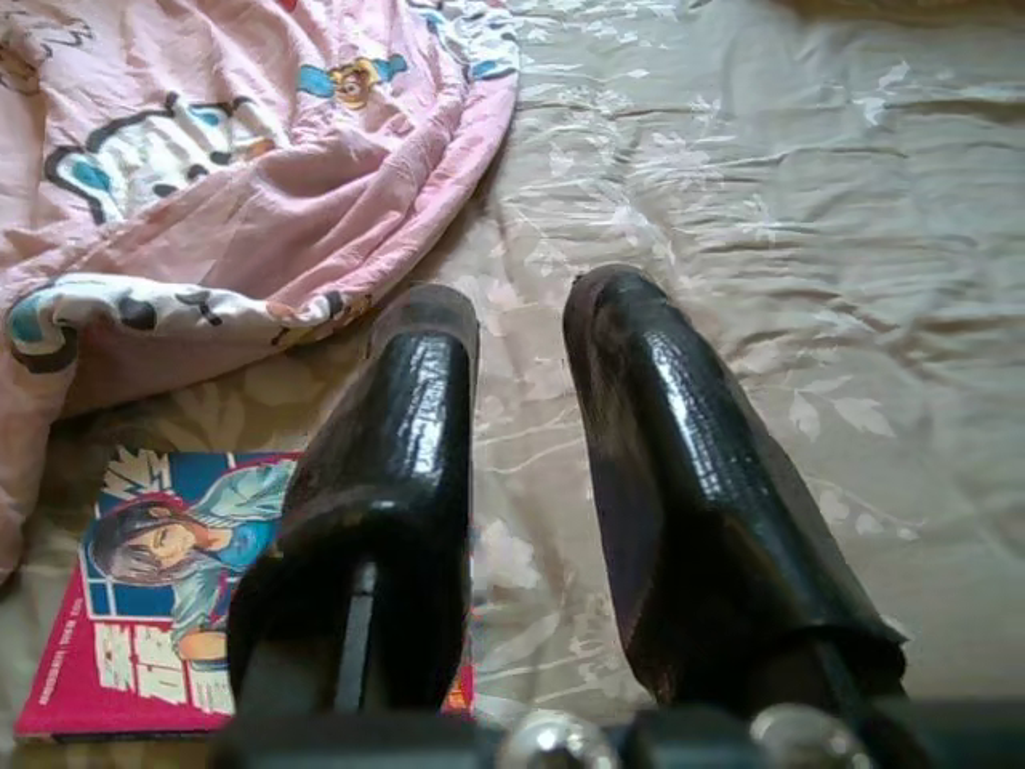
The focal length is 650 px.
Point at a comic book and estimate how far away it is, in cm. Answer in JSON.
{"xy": [133, 668], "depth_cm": 30.6}
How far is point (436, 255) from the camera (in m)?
0.51
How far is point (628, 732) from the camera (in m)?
0.06
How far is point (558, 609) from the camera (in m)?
0.35
